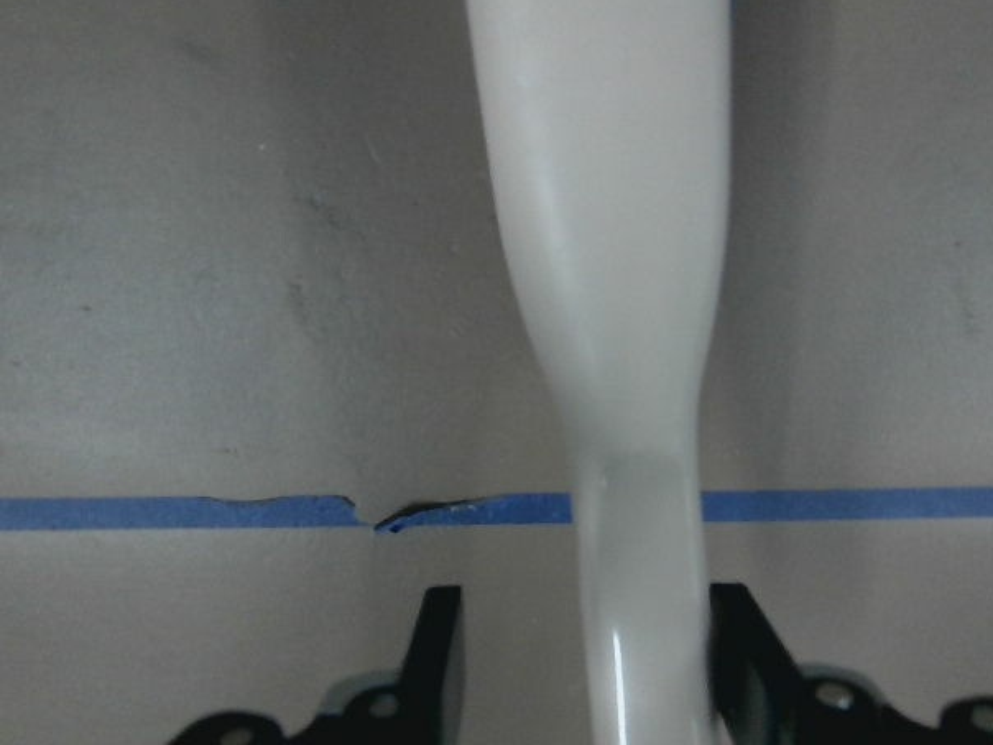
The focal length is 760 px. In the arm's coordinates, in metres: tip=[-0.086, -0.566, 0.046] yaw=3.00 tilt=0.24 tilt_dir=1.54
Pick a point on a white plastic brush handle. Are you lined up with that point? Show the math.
White plastic brush handle: at (600, 50)
Spot straight below the gripper: (587, 631)
Gap right in the image ≈ 0.001 m
Gap up in the image ≈ 0.114 m
Image right, in the arm's axes = (cos(yaw), sin(yaw)) = (cos(3.00), sin(3.00)) = (-0.990, 0.141)
Image up, in the arm's axes = (-sin(yaw), cos(yaw)) = (-0.141, -0.990)
Move = gap right * image right + gap up * image up = 0.001 * (-0.990, 0.141) + 0.114 * (-0.141, -0.990) = (-0.017, -0.113) m
New position = tip + move = (-0.086, -0.566) + (-0.017, -0.113) = (-0.103, -0.679) m
Distance to move = sqrt((-0.017)^2 + (-0.113)^2) = 0.114 m
Lined up (within 0.02 m)? 0.114 >= 0.02, so no
